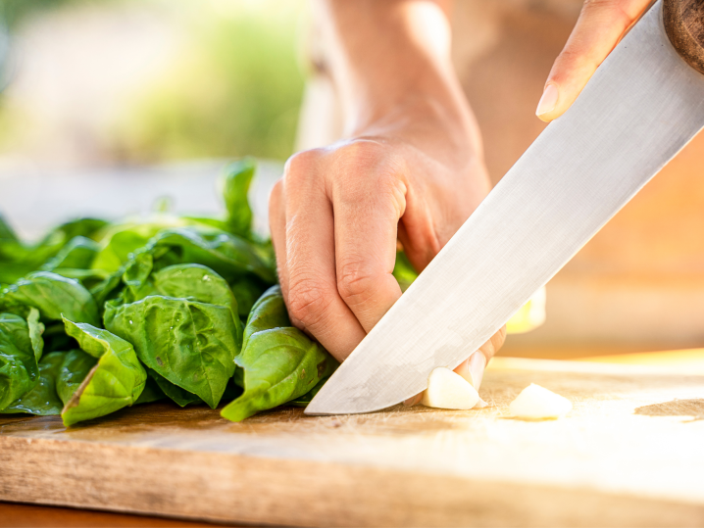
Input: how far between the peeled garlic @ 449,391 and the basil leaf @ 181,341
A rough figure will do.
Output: Roughly 9 cm.
